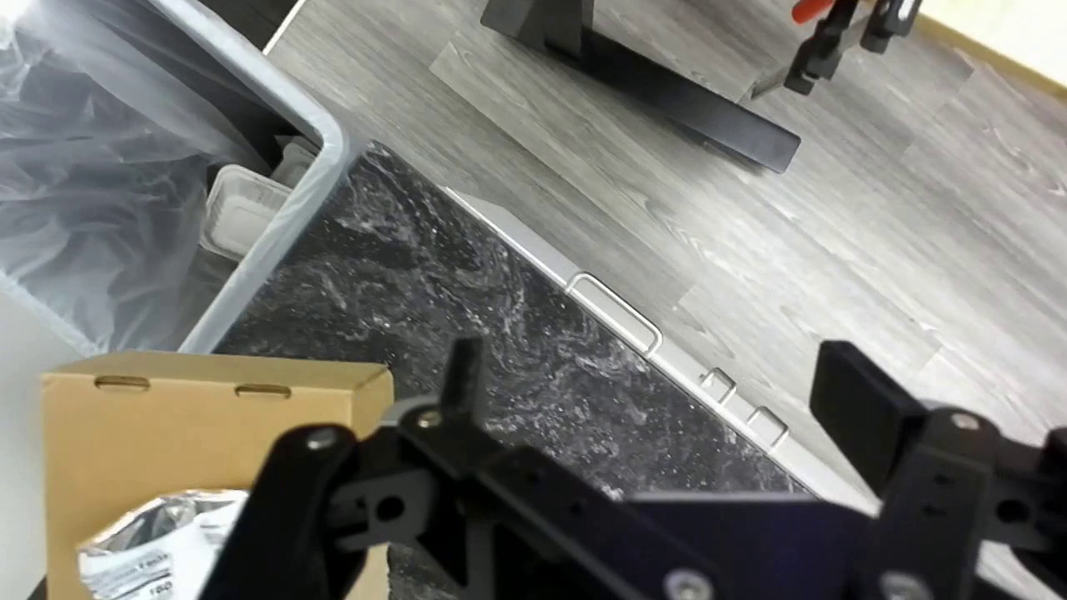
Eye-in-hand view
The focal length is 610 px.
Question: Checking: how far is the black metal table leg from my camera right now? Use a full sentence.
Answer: Seen from the camera, the black metal table leg lies at a depth of 1156 millimeters.

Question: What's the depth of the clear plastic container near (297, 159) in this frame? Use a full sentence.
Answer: The image puts the clear plastic container near (297, 159) at a depth of 1077 millimeters.

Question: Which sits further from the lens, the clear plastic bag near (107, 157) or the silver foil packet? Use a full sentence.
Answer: As for the silver foil packet and the clear plastic bag near (107, 157), the farther away is the clear plastic bag.

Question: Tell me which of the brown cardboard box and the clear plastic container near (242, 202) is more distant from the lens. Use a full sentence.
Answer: Between the brown cardboard box and the clear plastic container near (242, 202), the greater distance from the camera belongs to the clear plastic container.

